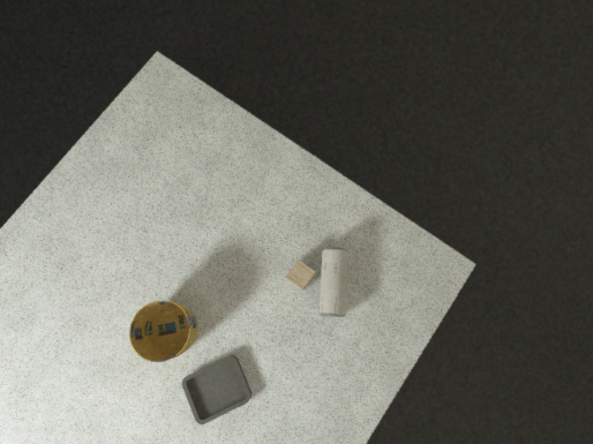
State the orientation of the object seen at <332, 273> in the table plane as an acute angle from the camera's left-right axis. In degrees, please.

87

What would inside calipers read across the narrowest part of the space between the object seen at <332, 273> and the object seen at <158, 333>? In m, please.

0.239

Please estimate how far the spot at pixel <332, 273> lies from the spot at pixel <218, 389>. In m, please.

0.312

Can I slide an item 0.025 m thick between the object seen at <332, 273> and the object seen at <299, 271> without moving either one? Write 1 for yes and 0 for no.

0

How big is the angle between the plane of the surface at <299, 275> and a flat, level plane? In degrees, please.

0

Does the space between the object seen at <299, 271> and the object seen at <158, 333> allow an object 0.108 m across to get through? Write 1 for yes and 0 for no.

1

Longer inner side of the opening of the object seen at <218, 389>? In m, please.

0.096

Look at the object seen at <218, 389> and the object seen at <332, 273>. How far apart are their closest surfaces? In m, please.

0.182

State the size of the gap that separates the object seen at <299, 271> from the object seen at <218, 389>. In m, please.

0.180

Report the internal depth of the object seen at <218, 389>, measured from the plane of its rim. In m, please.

0.012

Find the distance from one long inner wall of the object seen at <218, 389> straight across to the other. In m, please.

0.078

